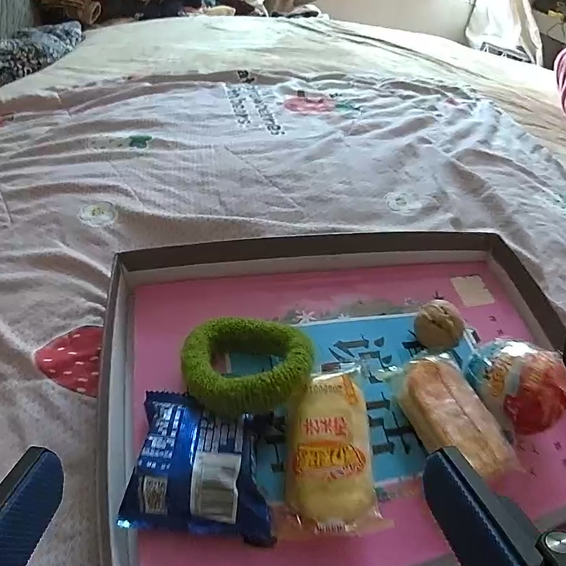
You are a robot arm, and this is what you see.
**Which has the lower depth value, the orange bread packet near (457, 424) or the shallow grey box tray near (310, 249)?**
The orange bread packet is nearer.

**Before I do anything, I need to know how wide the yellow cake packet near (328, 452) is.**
Approximately 4.1 centimetres.

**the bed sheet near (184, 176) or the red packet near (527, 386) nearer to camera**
The red packet is closest.

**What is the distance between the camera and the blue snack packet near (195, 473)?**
It's roughly 18.8 centimetres from the lens.

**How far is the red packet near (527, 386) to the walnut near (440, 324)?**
About 7.4 centimetres apart.

